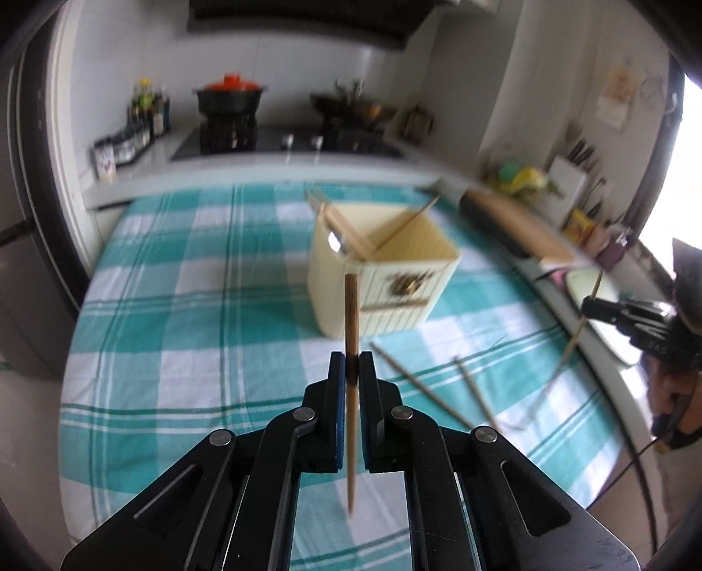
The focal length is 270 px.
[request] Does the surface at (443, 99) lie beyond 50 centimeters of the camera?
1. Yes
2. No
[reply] 1.
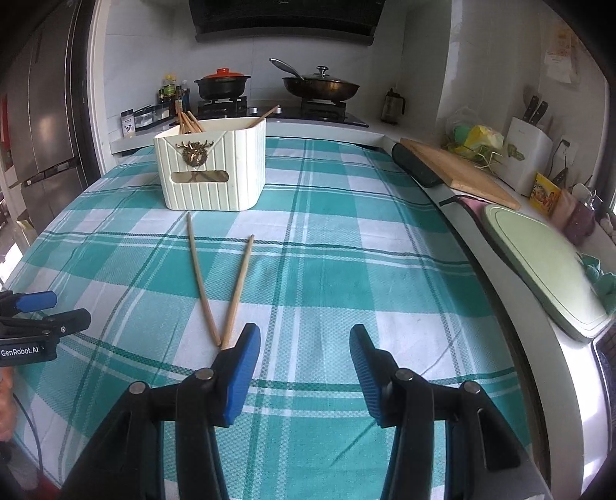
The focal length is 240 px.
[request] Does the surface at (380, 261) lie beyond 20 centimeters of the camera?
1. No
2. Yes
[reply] 2.
